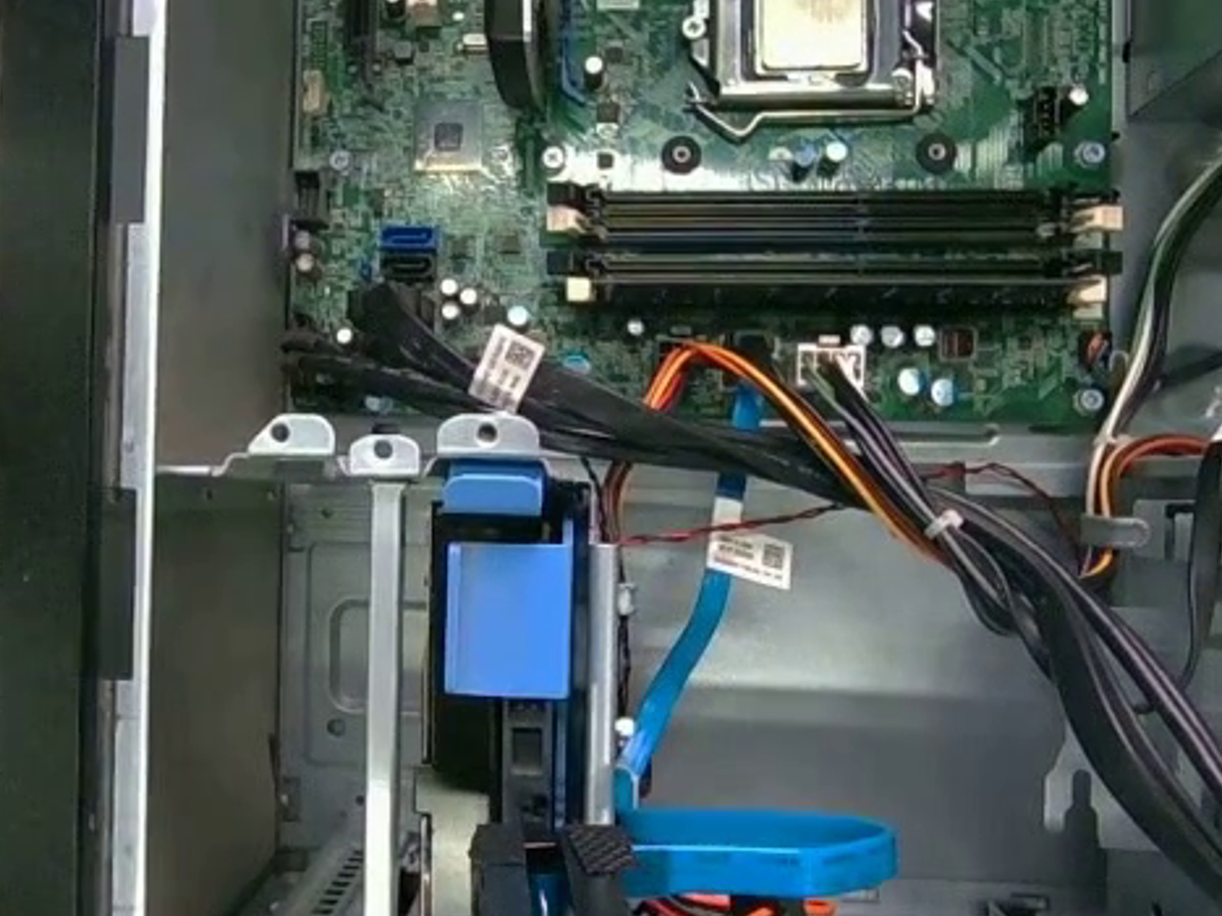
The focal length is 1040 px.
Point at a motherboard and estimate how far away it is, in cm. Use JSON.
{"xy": [754, 92], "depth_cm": 31.2}
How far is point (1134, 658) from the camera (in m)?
0.227
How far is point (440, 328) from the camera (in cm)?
32.2
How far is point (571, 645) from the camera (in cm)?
18.2
